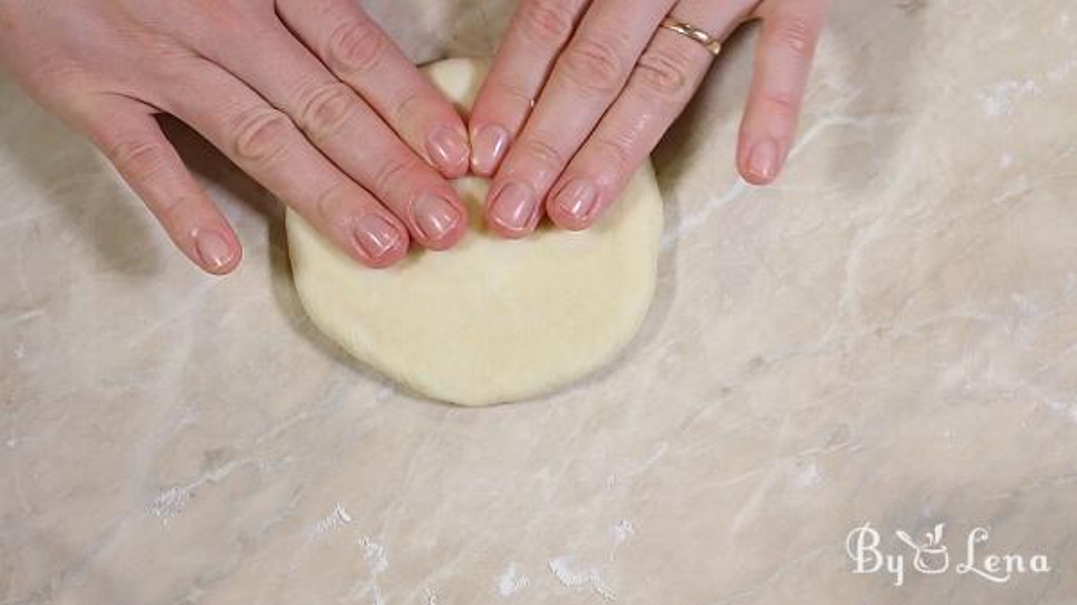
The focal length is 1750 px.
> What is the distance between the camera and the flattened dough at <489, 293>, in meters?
around 0.537 meters
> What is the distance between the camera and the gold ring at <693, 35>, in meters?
around 0.544 meters
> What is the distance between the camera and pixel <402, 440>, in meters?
around 0.551 meters
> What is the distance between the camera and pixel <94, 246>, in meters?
around 0.567 meters
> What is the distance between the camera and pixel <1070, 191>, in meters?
around 0.567 meters
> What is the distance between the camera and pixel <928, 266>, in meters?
around 0.558 meters
